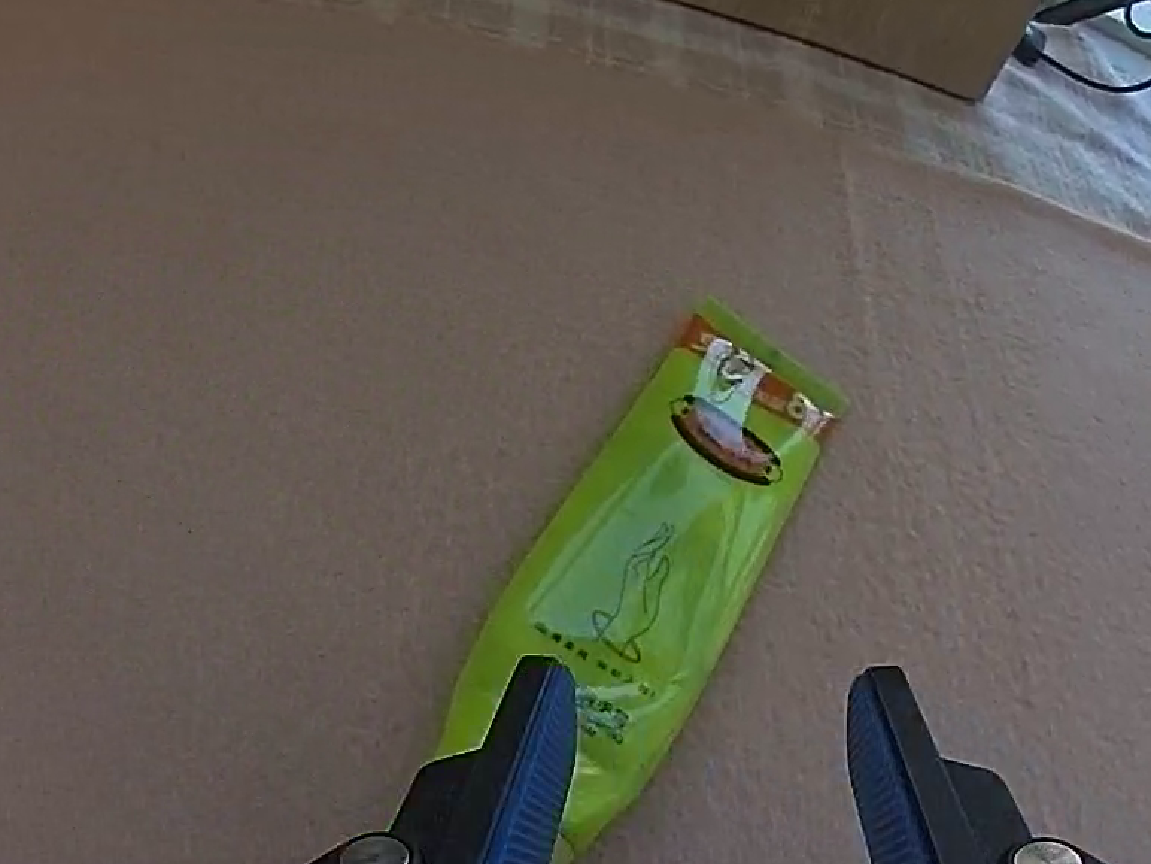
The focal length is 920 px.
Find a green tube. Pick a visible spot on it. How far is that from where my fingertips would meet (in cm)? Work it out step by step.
Where the fingertips would meet: pixel (710, 682), depth ≈ 13.1 cm
Green tube: pixel (635, 585), depth ≈ 17.9 cm
Forward = object depth - fingertip depth = 17.9 - 13.1 = 4.8 cm
Right of the fingertips ≈ -1.5 cm
Down from the fingertips ≈ -0.7 cm
Distance = √(forward² + right² + down²) = √(4.8² + (-1.5)² + (-0.7)²) = 5.1 cm
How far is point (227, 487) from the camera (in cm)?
16.9
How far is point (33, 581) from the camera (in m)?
0.143
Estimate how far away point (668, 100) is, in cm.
27.5
